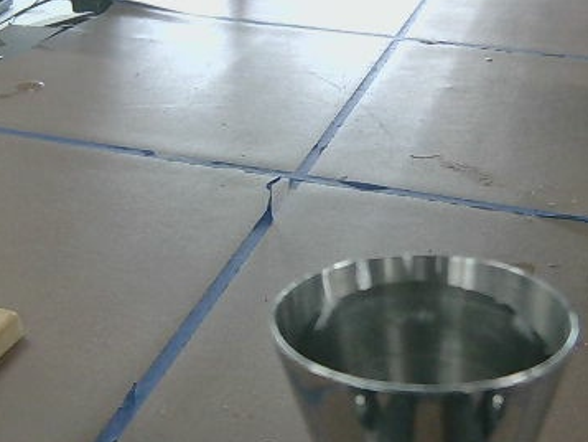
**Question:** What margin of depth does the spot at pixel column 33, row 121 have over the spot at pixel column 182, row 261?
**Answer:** 20.5 cm

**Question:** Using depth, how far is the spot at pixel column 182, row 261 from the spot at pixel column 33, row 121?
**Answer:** 29.0 cm

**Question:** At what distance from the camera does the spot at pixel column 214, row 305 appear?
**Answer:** 48.6 cm

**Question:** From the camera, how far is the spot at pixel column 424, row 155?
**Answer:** 66.4 cm

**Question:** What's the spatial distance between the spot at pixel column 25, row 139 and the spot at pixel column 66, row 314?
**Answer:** 27.0 cm

